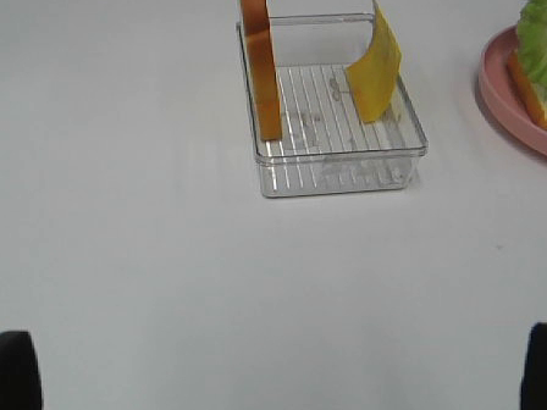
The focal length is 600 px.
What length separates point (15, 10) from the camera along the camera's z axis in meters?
0.65

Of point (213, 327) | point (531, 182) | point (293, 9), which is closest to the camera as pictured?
point (213, 327)

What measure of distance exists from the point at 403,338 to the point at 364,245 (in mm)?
79

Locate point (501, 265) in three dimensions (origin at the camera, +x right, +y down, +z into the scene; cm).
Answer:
(16.5, 4.4, 43.6)

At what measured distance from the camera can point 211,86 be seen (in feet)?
1.87

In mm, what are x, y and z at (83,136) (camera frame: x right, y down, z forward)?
(-162, -59, 520)

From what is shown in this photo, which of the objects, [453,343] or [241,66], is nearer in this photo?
[453,343]

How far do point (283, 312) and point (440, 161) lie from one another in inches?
7.92

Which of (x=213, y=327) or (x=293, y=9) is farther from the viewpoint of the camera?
(x=293, y=9)

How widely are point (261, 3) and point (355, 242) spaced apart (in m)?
0.19

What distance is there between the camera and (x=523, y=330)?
15.74 inches

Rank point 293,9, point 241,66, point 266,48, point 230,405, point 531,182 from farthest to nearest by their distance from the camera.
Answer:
point 293,9 → point 241,66 → point 531,182 → point 266,48 → point 230,405

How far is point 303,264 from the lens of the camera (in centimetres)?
43.3

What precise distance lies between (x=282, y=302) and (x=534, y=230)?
8.01 inches

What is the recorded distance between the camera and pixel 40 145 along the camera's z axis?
1.673ft

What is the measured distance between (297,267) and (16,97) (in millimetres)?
311

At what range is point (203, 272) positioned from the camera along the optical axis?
42.7cm

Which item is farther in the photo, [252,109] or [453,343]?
[252,109]

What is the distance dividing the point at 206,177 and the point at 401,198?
157 mm

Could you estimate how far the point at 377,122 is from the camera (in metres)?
0.54

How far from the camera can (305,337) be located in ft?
1.29

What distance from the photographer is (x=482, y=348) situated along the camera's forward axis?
0.39 meters

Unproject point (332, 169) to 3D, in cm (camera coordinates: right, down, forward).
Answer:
(4.6, -2.8, 46.2)
